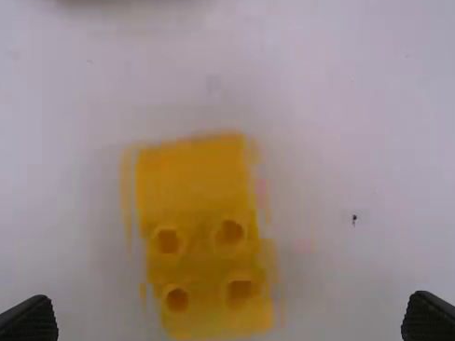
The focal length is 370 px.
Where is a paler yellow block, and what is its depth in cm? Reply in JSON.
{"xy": [209, 255], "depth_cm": 9.7}
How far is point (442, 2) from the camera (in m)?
0.107
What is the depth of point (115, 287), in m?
0.121
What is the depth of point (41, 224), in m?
0.117
